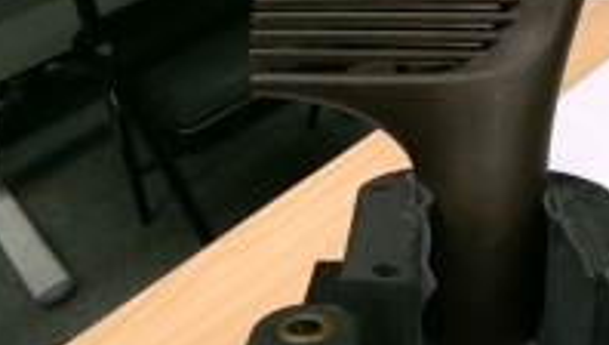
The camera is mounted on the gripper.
distance from camera to the comb at (484, 167)? A rough figure will do. Answer in a sentence. Answer: It's about 9 centimeters away.
How much distance separates the camera from pixel (219, 211)? A rough figure will do. Tell me briefly. Answer: 144 centimeters, roughly.
Camera distance of pixel (272, 56)? A rough figure will do. Answer in a sentence. Answer: The depth is 11 centimeters.
Tell me the distance between pixel (364, 251) and pixel (219, 211). A rough figure will do. Answer in a sentence. Answer: My estimate is 137 centimeters.
Depth estimate for pixel (389, 143), please. A rough figure will do. Tell me briefly. Answer: 44 centimeters or so.
How far away from the viewer does pixel (118, 278) sit? A rough figure will do. Tell me briefly. Answer: 136 centimeters.
Pixel (342, 220) or pixel (364, 251): which one is nearer the camera? Answer in a sentence. Answer: Pixel (364, 251) is in front.
